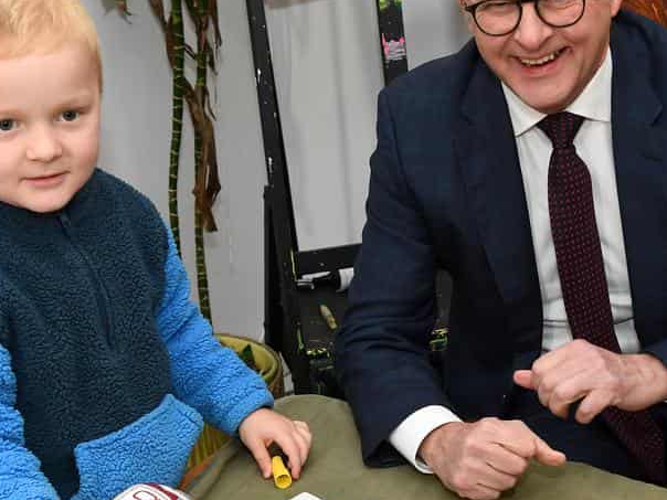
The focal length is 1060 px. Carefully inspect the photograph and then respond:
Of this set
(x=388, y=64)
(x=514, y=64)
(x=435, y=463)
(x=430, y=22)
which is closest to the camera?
(x=435, y=463)

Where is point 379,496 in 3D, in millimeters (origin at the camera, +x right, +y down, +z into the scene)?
(56, 295, 1280)

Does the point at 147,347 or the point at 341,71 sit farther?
the point at 341,71

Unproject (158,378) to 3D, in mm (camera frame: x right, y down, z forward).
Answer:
(-227, 166, 1401)

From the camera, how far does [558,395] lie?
132 cm

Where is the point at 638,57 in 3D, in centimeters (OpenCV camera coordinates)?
(46, -29, 158)

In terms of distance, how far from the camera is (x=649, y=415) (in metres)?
1.57

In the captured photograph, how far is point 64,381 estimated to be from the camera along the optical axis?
51.3 inches

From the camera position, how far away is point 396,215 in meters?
1.65

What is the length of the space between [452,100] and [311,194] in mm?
1291

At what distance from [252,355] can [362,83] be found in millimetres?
922

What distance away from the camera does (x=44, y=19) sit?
47.3 inches

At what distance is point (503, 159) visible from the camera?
62.5 inches

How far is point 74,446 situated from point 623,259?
0.84 m

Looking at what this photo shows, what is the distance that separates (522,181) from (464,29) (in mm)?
1222

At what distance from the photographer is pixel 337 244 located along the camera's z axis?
296 cm

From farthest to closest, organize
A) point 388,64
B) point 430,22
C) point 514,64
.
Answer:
point 430,22 > point 388,64 > point 514,64

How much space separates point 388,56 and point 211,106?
693 millimetres

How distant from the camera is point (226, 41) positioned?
2.74 meters

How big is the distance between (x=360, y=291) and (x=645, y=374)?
0.45 meters

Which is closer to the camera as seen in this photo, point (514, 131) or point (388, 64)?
point (514, 131)

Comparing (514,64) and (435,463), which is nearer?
(435,463)

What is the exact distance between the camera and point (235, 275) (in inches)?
115
